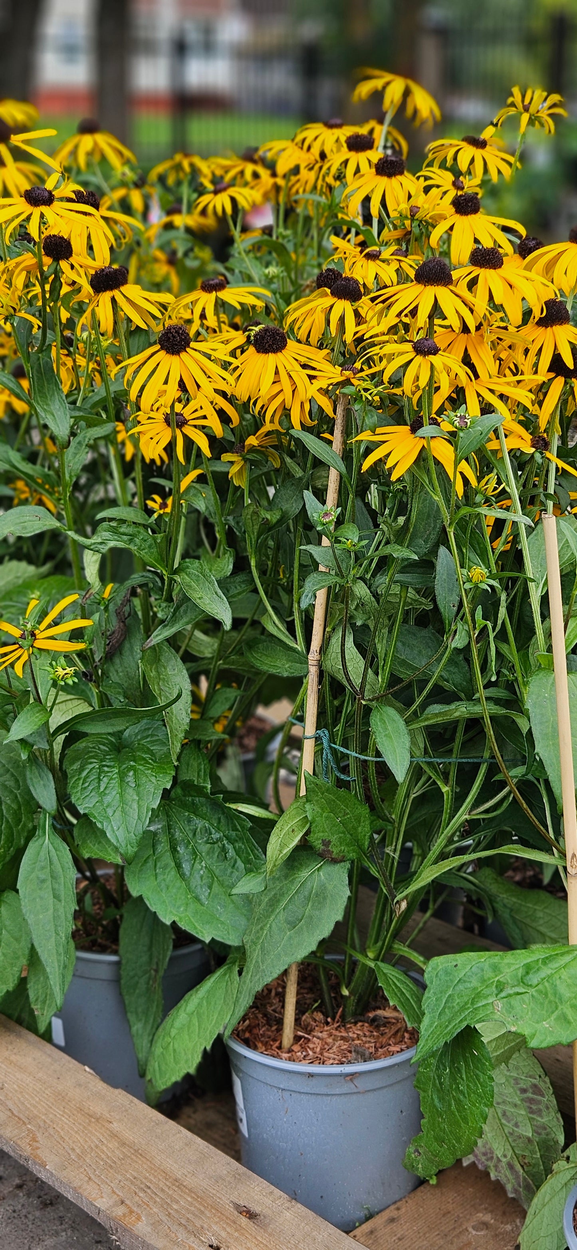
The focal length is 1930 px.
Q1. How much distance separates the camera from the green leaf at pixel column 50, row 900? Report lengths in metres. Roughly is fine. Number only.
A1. 1.58

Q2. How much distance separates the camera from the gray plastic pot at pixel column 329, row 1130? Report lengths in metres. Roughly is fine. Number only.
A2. 1.61

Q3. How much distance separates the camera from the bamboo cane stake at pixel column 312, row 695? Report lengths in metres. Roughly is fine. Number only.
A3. 1.57

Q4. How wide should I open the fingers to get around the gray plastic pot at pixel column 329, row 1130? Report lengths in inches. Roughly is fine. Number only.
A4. 7

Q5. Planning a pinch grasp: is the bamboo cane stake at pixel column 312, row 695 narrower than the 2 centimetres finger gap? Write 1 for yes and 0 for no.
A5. 1

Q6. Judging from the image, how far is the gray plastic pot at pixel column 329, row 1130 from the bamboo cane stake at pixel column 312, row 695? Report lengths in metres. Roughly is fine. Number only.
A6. 0.37

